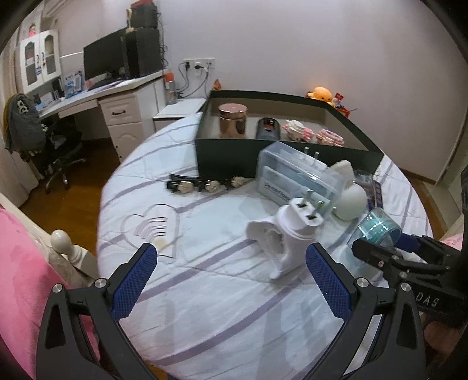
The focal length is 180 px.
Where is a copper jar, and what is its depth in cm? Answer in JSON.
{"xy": [233, 114], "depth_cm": 25.9}
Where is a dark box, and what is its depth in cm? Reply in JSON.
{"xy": [220, 157], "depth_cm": 20.8}
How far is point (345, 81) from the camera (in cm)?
104.8
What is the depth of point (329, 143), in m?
0.264
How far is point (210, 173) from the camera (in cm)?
22.5
